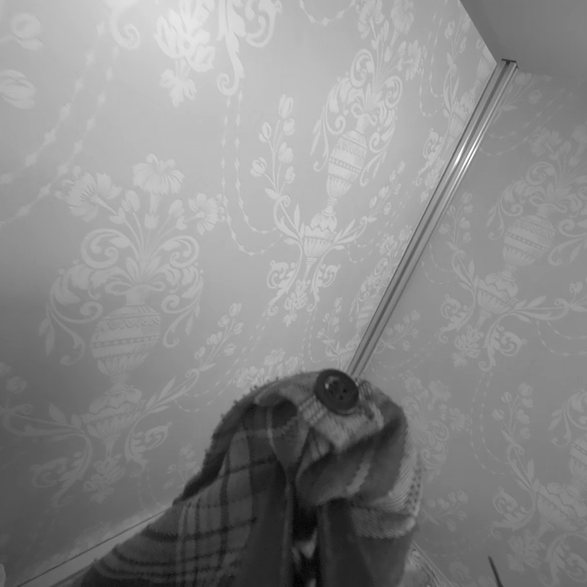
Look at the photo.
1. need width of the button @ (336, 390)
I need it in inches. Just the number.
0.5
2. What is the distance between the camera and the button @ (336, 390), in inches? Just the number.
3.4
